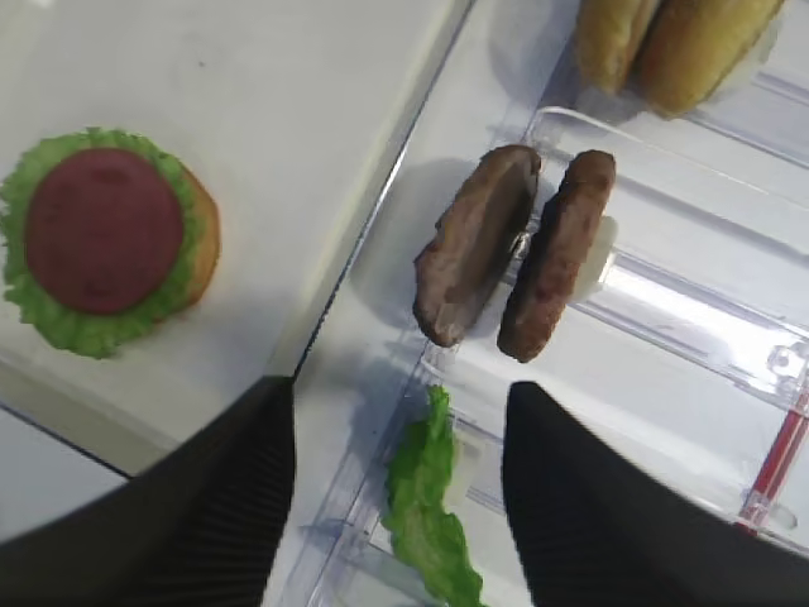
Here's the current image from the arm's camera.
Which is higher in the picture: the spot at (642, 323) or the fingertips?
the spot at (642, 323)
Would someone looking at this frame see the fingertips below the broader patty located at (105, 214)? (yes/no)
yes
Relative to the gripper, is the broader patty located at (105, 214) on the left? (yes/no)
yes
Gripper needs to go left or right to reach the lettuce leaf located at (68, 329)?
left
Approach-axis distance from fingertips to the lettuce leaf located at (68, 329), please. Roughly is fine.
18 centimeters
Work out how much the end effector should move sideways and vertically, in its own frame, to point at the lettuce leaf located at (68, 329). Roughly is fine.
left: 17 centimeters, down: 7 centimeters
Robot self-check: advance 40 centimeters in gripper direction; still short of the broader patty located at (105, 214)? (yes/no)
no
